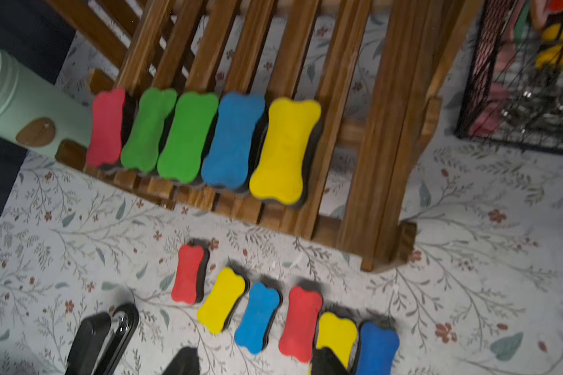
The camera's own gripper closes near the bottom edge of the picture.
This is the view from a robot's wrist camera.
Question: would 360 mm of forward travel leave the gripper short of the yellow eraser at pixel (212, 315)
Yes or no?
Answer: No

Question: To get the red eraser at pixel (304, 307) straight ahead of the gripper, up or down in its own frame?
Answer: Down

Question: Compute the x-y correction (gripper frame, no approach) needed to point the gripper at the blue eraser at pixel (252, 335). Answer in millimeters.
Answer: Left: 8 mm, then down: 168 mm

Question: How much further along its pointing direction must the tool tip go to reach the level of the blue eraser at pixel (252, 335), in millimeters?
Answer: 150 mm

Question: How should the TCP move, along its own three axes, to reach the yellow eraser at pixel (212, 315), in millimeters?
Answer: Left: 56 mm, then down: 164 mm, then forward: 172 mm

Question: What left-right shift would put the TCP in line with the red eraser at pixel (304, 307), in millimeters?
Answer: Right: 51 mm

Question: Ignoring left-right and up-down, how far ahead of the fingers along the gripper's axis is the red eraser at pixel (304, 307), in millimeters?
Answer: 156 mm

